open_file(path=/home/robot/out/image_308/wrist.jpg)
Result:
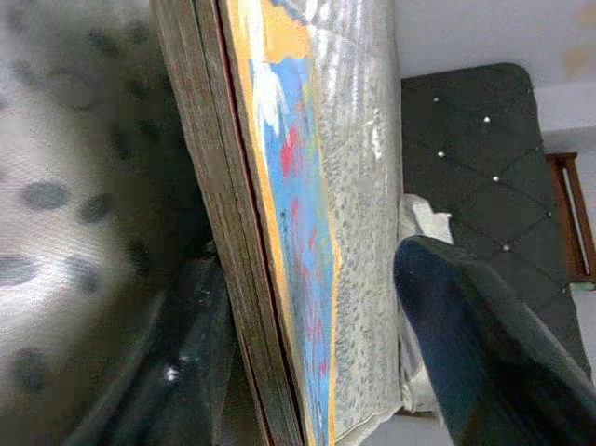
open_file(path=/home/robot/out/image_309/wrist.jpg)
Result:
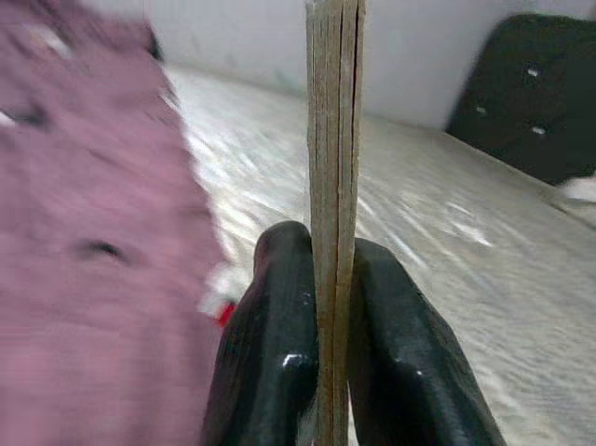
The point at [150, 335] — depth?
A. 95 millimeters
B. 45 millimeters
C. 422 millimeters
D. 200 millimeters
D
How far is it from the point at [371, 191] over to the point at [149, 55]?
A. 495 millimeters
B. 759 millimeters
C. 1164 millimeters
B
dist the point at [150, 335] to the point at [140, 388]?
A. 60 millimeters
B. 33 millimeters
B
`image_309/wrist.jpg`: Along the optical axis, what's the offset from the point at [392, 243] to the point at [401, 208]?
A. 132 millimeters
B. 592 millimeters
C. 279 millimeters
A
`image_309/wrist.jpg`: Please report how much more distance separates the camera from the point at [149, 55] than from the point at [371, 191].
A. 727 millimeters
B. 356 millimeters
B
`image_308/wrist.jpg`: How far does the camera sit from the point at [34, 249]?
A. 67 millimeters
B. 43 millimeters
A
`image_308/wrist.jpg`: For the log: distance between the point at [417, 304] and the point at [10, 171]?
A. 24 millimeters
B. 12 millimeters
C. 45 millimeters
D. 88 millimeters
D
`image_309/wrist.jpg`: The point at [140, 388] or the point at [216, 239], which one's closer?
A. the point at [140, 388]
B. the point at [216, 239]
A
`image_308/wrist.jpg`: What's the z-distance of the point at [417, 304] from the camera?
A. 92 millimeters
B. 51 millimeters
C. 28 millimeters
A
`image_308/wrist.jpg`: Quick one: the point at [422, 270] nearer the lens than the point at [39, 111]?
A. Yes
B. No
B
